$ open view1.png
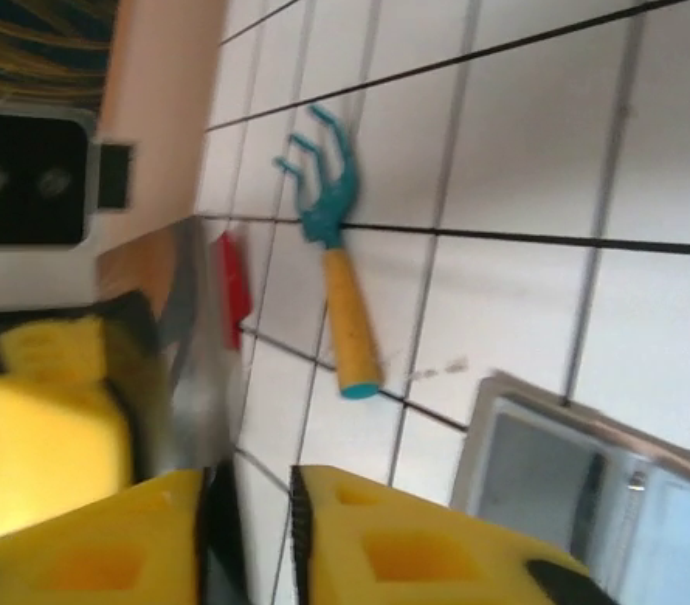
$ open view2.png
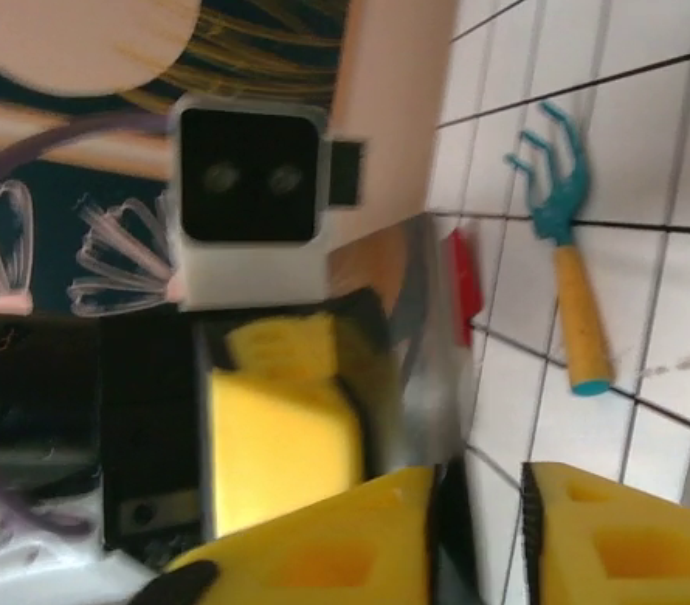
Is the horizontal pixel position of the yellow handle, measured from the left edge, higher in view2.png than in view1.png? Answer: Yes
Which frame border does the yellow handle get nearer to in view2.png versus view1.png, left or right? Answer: Right
